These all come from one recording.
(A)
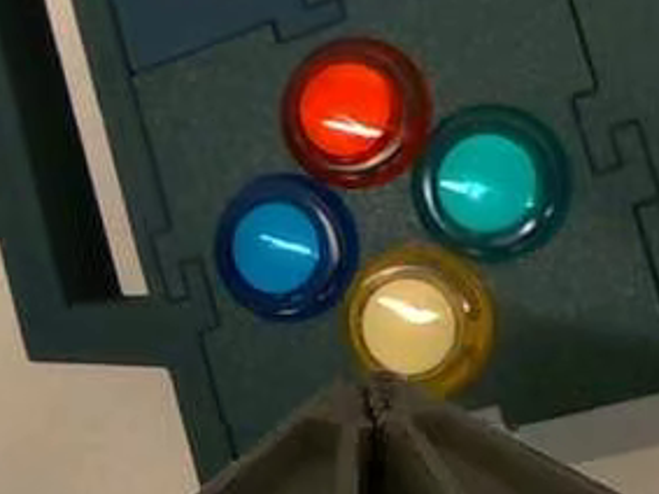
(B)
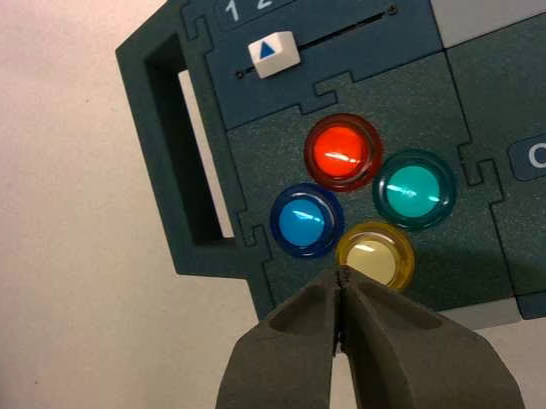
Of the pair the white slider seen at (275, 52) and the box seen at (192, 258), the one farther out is the box.
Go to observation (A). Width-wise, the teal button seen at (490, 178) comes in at 3.0 cm.
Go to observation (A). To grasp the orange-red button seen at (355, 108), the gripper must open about 3.2 cm.
